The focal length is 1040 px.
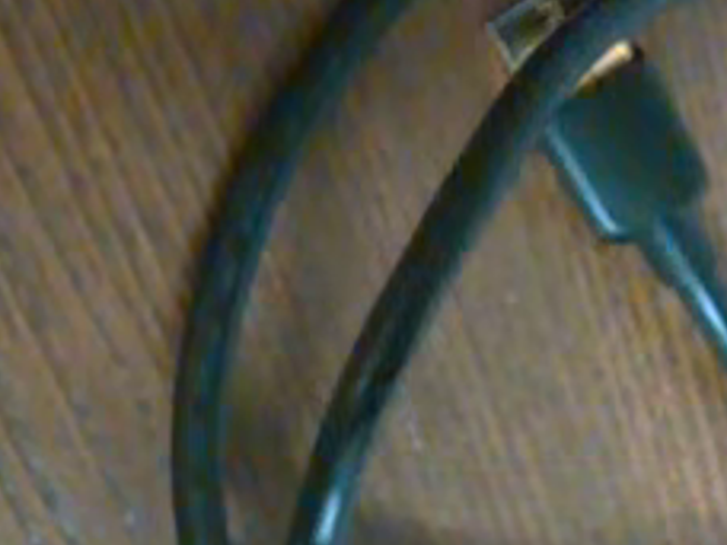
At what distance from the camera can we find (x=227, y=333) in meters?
0.11

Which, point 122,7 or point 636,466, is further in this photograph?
point 636,466

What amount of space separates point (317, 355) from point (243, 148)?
0.03 m

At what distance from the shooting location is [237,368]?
0.12 meters

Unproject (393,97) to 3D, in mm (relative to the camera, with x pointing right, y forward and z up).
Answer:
(3, 123, 21)

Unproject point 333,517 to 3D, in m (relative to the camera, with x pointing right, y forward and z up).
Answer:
(-0.004, 0.118, -0.028)

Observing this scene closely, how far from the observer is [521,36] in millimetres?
128

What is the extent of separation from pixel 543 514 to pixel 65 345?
2.68 inches

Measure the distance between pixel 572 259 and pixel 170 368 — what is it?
55 millimetres

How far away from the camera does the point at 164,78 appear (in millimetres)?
111

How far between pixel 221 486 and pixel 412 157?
0.04 metres

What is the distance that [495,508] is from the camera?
13.8 cm

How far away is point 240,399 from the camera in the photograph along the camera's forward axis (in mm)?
120

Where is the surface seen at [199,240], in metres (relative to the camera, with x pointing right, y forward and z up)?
(-0.019, 0.115, 0.004)

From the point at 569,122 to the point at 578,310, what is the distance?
0.087 feet

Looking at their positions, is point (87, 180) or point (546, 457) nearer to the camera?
point (87, 180)

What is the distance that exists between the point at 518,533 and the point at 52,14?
8.8 cm

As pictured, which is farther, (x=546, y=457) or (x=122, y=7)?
(x=546, y=457)

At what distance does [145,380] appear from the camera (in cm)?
11.5

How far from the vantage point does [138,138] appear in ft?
0.36

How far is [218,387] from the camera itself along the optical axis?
113 mm
